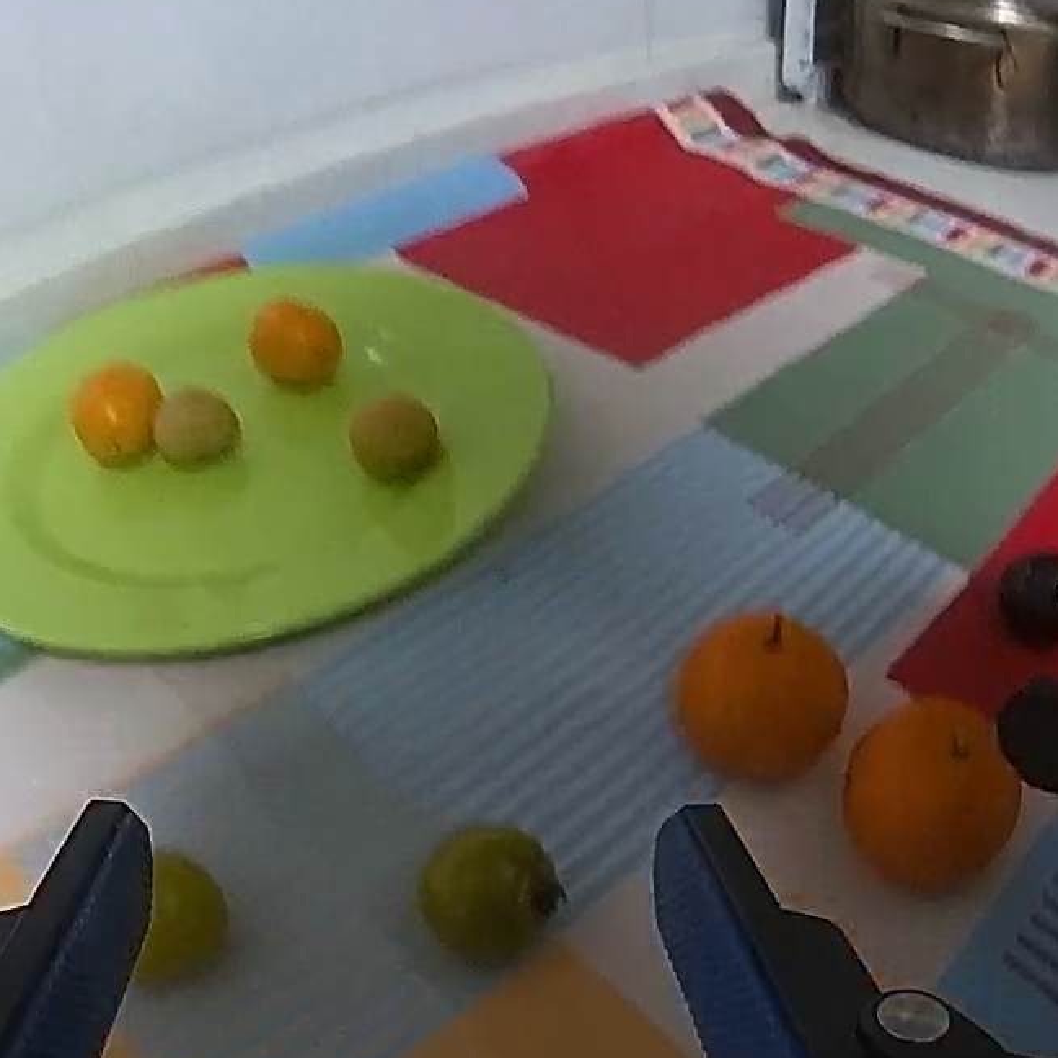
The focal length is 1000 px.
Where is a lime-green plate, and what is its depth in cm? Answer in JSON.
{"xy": [66, 551], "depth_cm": 30.3}
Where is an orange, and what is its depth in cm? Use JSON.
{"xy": [925, 794], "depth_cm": 17.9}
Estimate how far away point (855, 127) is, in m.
0.579
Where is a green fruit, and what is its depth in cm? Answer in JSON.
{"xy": [491, 889], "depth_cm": 18.6}
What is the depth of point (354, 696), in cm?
25.5
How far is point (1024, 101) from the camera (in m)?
0.483
